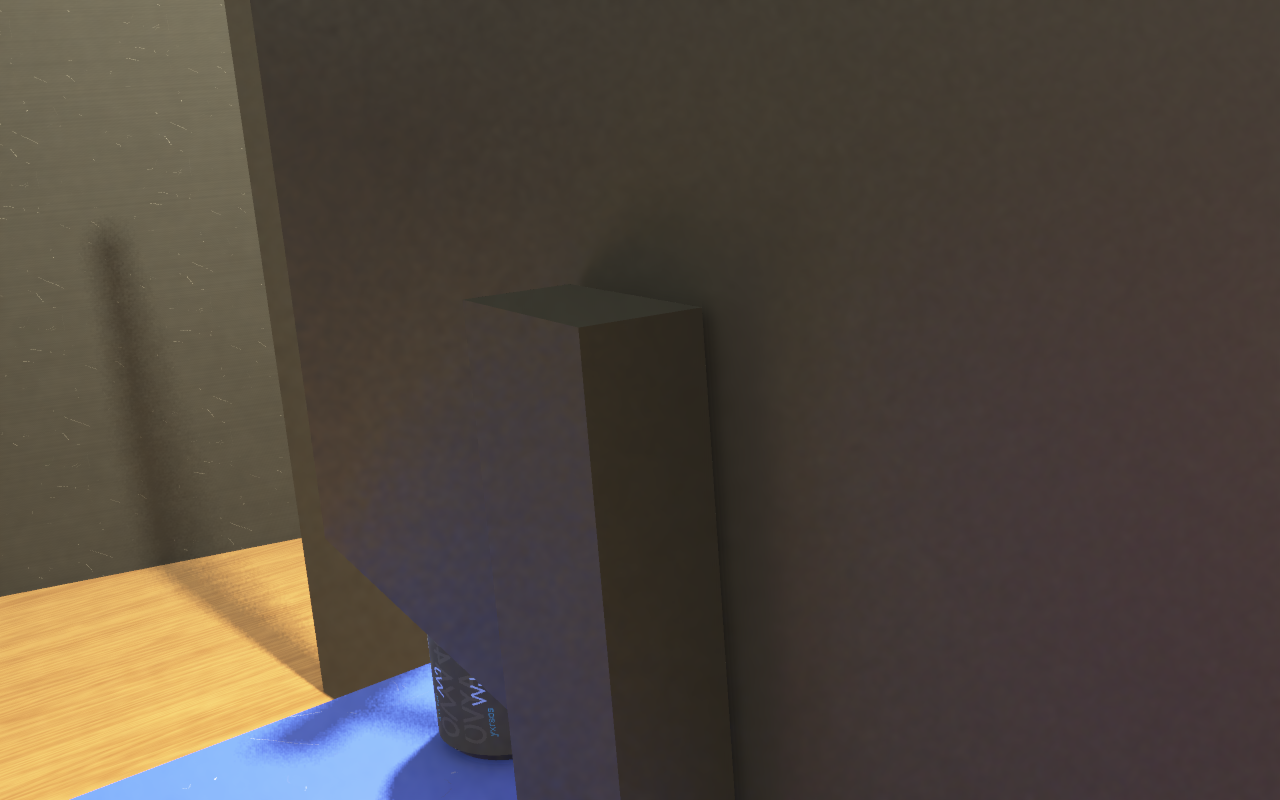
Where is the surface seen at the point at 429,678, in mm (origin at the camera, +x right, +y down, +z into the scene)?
(-125, 165, 744)

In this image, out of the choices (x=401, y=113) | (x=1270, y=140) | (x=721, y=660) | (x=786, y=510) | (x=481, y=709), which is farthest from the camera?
(x=481, y=709)

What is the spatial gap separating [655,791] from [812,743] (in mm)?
35

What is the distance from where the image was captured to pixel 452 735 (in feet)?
2.113

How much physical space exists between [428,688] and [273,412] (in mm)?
2347

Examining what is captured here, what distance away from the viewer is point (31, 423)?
2750 mm

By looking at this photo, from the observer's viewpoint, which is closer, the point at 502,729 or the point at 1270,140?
the point at 1270,140

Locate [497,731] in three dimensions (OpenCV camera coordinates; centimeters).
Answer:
(-7.2, 16.7, 63.1)

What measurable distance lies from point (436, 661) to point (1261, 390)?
1.813 feet

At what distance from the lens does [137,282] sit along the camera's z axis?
2.787m

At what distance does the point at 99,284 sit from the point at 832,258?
284.7 centimetres

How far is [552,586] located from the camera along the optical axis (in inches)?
9.72

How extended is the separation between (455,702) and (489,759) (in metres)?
0.035

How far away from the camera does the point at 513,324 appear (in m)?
0.241

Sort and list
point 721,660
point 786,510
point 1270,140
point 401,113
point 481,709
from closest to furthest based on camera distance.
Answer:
1. point 1270,140
2. point 786,510
3. point 721,660
4. point 401,113
5. point 481,709

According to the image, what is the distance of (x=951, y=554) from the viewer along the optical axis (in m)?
0.181

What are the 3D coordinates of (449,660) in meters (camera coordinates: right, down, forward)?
(-0.096, 0.131, 0.631)

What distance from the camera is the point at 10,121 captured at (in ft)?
8.642

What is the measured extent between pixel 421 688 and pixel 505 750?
11.5cm

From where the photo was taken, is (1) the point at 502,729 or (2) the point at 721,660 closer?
(2) the point at 721,660

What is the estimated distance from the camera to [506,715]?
2.065 ft

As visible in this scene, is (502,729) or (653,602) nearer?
(653,602)

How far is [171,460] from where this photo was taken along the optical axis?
9.452 feet
